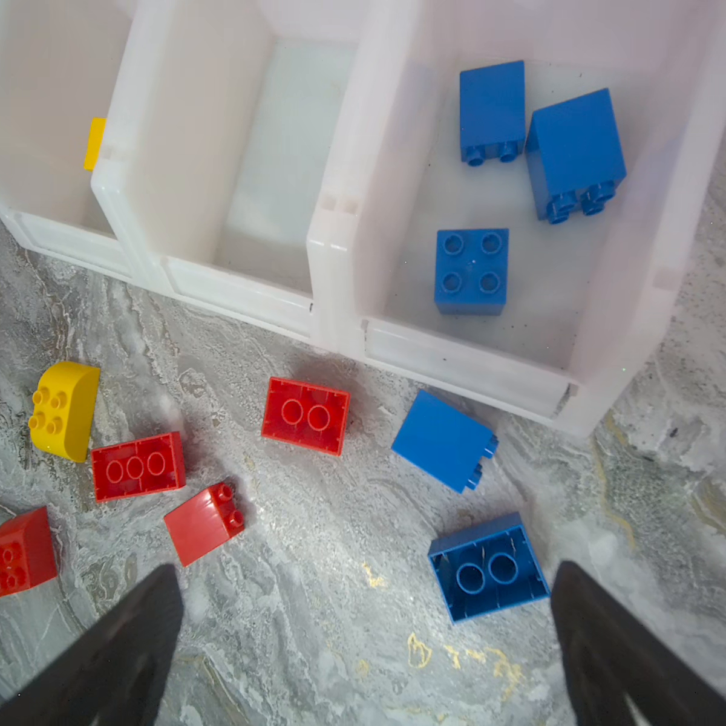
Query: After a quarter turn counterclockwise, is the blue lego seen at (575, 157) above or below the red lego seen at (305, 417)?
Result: Above.
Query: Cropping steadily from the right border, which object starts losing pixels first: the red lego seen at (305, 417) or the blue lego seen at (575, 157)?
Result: The blue lego.
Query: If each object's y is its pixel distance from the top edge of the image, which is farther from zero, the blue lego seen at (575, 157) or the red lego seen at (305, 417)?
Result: The red lego.
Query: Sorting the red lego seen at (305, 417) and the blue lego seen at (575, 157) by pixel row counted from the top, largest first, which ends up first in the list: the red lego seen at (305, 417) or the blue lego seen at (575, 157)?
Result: The red lego.
